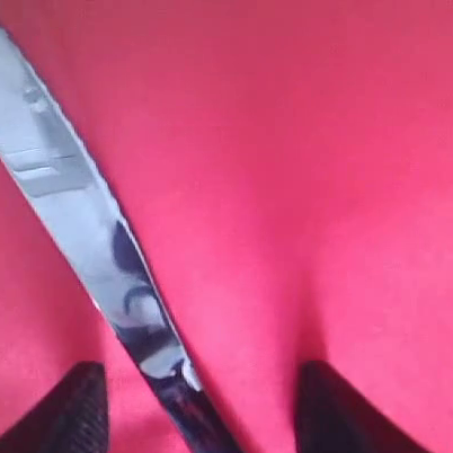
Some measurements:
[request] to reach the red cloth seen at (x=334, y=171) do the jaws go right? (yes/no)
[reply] Yes
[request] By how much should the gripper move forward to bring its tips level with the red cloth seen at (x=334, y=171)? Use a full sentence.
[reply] Depth-wise, along the approach, the red cloth seen at (x=334, y=171) lies in front of the fingers by 0.5 in.
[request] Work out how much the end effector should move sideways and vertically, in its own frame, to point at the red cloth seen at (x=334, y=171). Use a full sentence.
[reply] The alignment correction needed for the red cloth seen at (x=334, y=171) in the end effector's frame is 1.0 in right and 1.9 in up.
